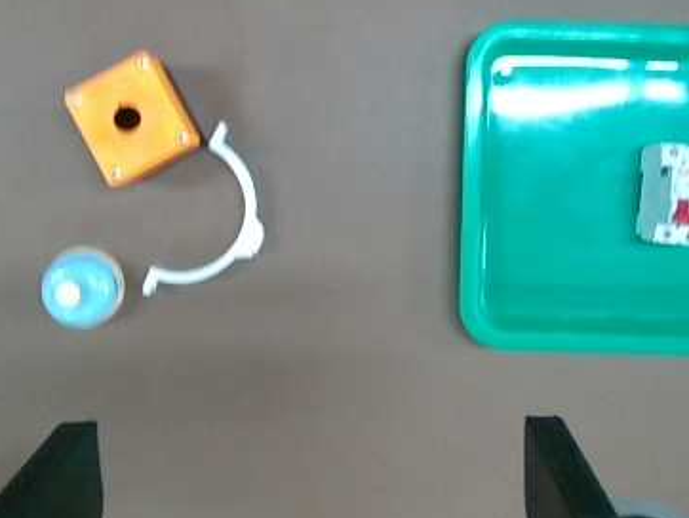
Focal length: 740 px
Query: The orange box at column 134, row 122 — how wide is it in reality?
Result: Looks like 7.8 cm.
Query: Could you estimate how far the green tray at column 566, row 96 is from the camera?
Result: Approximately 61.6 cm.
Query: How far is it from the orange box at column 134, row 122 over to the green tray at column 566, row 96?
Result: Somewhere around 35.0 cm.
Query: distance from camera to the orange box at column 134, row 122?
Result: Approximately 56.4 cm.
